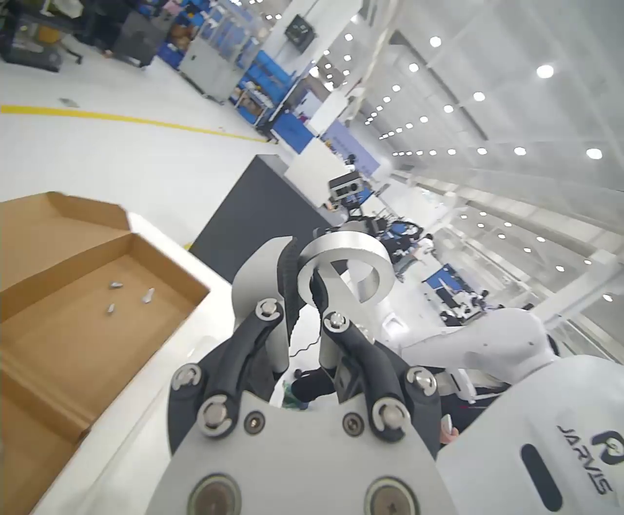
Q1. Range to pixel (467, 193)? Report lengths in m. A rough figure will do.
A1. 6.3

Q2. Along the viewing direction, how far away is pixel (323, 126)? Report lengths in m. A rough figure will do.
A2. 6.2

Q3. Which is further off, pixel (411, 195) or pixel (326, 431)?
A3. pixel (411, 195)

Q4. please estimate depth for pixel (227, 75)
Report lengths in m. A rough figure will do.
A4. 4.5

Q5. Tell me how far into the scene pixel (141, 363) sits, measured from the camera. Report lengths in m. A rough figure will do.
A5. 0.4

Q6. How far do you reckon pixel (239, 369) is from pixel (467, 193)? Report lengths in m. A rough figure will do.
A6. 7.9

